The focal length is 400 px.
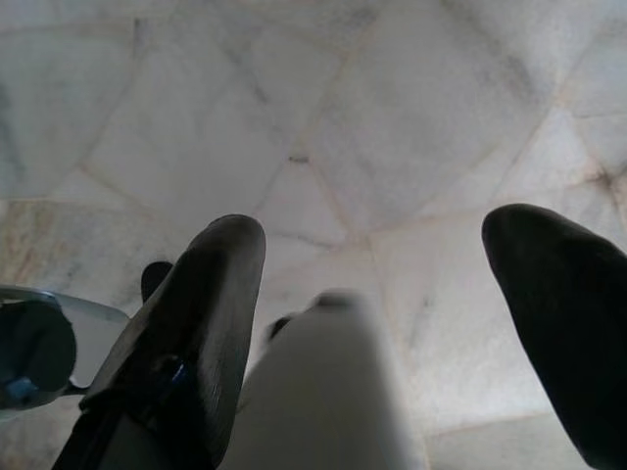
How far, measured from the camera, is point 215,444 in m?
0.063

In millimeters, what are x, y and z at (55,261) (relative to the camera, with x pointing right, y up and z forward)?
(-431, -53, 651)

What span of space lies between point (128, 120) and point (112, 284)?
271mm

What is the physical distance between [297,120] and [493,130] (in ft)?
0.998

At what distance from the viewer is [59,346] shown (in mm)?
324

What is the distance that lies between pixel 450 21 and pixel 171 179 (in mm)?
510

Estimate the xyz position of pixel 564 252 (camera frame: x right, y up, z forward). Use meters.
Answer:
(0.046, -0.004, 0.072)

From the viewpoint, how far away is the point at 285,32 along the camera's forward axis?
0.634m

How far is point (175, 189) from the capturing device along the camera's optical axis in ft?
2.094

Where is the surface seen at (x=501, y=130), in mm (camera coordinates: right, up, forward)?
(287, 153, 603)

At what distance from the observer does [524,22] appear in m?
0.612

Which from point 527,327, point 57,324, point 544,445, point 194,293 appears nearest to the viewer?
point 194,293

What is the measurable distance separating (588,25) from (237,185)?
1.964 ft

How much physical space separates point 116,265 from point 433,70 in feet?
1.957

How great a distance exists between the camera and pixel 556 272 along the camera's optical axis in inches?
2.83

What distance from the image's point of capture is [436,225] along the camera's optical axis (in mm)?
603

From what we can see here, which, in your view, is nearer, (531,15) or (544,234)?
(544,234)

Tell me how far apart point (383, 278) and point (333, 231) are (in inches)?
4.15

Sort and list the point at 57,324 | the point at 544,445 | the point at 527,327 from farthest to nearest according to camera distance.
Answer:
the point at 544,445
the point at 57,324
the point at 527,327

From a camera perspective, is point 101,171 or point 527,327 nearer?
point 527,327

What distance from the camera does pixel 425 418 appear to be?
23.38 inches

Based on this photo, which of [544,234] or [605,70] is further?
[605,70]

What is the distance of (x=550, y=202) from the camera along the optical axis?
592 mm
